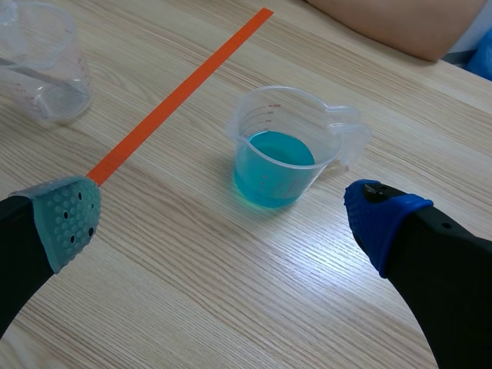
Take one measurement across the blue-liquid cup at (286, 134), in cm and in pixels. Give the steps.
Actual span: about 9.5 cm
Edge pixels: (256, 89), (316, 178)
Apparent span = sqrt((316 - 256)^2 + (178 - 89)^2) = 107 px
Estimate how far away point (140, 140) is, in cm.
33.5
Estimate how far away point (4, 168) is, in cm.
30.0
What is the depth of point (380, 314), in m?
0.278
